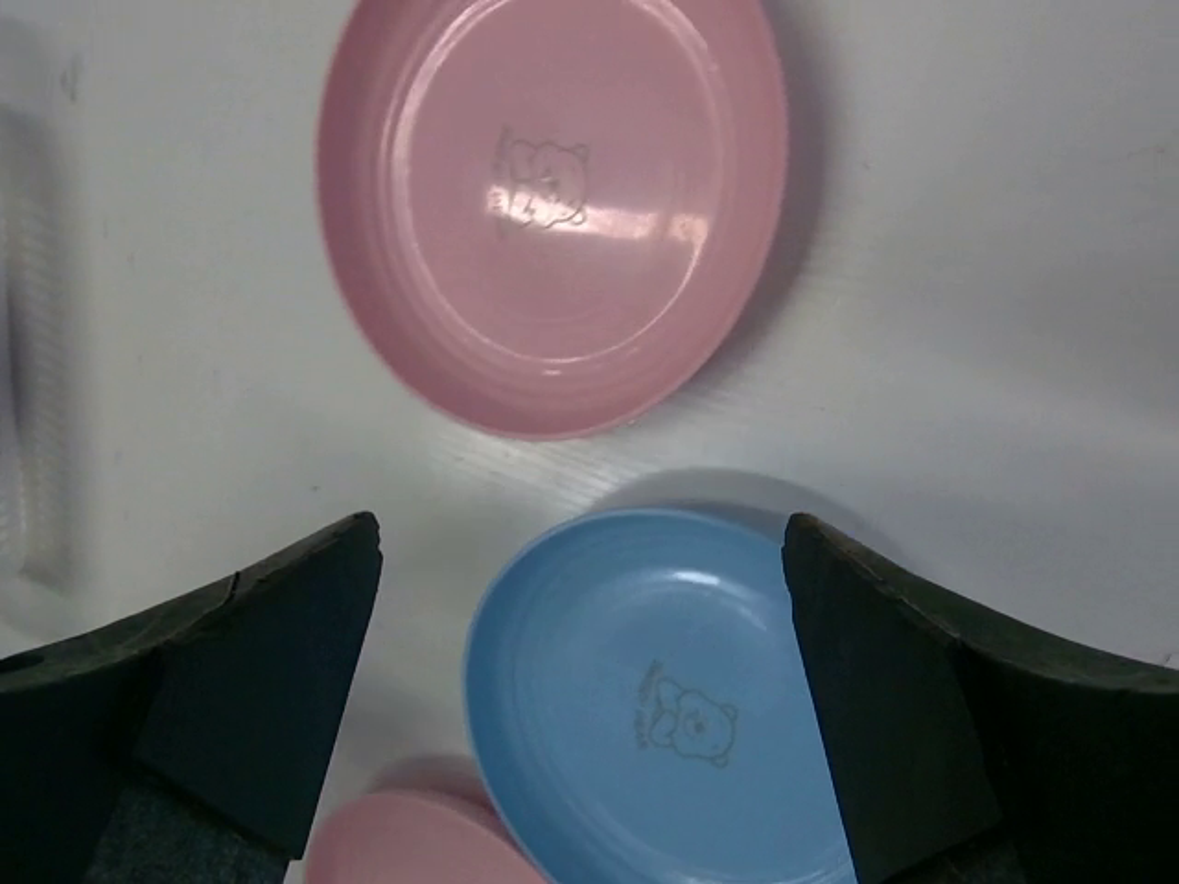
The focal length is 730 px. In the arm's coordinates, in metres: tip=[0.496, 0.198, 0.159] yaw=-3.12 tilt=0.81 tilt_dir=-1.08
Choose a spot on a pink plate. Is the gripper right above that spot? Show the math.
Pink plate: at (555, 174)
Spot straight below the gripper: (753, 432)
Gap right in the picture ≈ -0.080 m
Gap up in the picture ≈ 0.097 m
Picture right, in the arm's axes = (cos(yaw), sin(yaw)) = (cos(-3.12), sin(-3.12)) = (-1.000, -0.022)
Picture up, in the arm's axes = (-sin(yaw), cos(yaw)) = (0.022, -1.000)
Move = gap right × picture right + gap up × picture up = -0.080 × (-1.000, -0.022) + 0.097 × (0.022, -1.000) = (0.082, -0.095) m
New position = tip + move = (0.496, 0.198) + (0.082, -0.095) = (0.578, 0.103) m
Distance to move = √(0.082² + (-0.095)²) = 0.125 m
Lined up (within 0.02 m)? 0.125 ≥ 0.02, so no
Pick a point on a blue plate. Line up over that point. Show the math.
Blue plate: at (645, 728)
Spot straight below the gripper: (753, 432)
Gap right in the picture ≈ -0.043 m
Gap up in the picture ≈ -0.133 m
Picture right, in the arm's axes = (cos(yaw), sin(yaw)) = (cos(-3.12), sin(-3.12)) = (-1.000, -0.022)
Picture up, in the arm's axes = (-sin(yaw), cos(yaw)) = (0.022, -1.000)
Move = gap right × picture right + gap up × picture up = -0.043 × (-1.000, -0.022) + (-0.133) × (0.022, -1.000) = (0.040, 0.134) m
New position = tip + move = (0.496, 0.198) + (0.040, 0.134) = (0.536, 0.332) m
Distance to move = √(0.040² + 0.134²) = 0.140 m
Already lined up (within 0.02 m)? 0.140 ≥ 0.02, so no
